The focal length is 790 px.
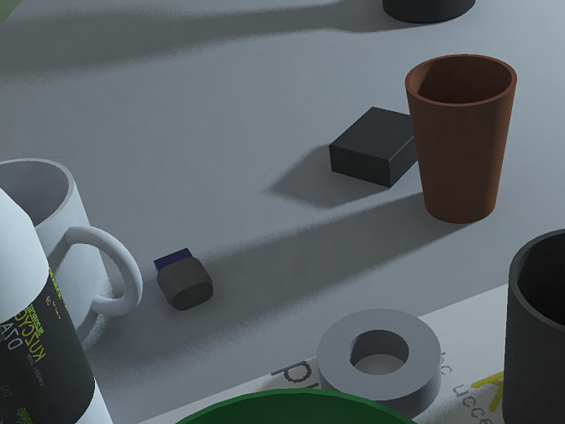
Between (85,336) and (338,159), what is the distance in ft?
0.727

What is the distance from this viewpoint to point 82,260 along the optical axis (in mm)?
452

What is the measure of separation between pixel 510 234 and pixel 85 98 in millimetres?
420

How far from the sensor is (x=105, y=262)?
0.537 metres

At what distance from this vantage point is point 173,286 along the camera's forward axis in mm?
480

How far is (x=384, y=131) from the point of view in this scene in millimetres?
578

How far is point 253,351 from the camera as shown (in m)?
0.454

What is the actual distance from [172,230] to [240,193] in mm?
59

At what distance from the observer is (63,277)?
0.440 metres

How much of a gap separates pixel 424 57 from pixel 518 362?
418 mm

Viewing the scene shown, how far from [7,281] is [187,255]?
192 mm

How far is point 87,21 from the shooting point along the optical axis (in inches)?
35.14

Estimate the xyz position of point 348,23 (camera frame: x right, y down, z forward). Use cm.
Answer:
(6.6, -18.9, 79.6)

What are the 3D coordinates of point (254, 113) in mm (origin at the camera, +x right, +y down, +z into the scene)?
(-24, -84, 675)

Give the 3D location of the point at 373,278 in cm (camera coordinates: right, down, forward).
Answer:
(5.6, 4.1, 49.0)

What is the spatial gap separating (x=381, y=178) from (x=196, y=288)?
162mm

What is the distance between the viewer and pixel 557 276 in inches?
14.95

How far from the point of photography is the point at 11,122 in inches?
28.34
